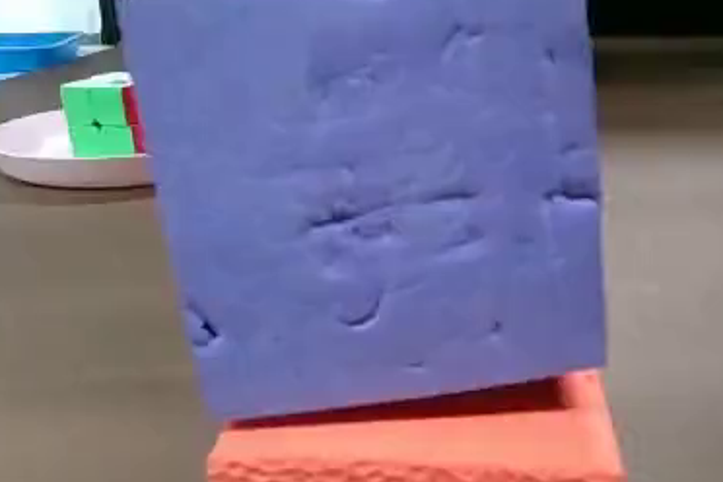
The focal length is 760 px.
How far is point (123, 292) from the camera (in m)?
0.304
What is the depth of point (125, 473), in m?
0.197
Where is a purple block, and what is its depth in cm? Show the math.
Position in the image: (370, 127)
Opposite edges: (159, 208), (594, 151)
Apparent size = √((594 - 159)² + (208 - 151)²) = 439 px
Physical size ≈ 5.4 cm
Depth = focal length · physical size / apparent size = 760 · 5.4 / 439 = 9.3 cm
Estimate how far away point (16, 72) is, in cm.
97.8
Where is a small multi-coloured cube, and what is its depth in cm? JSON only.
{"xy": [98, 105], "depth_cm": 46.4}
